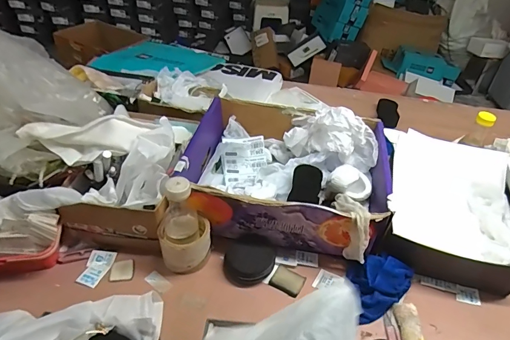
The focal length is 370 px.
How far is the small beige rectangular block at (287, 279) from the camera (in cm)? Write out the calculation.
Edges: (273, 272), (302, 288)
True span ≈ 6.1 cm
Span in pixels = √((302 - 273)² + (288 - 272)²) = 33 px
Depth = focal length × true span / span in pixels = 370 × 6.1 / 33 = 68.4 cm
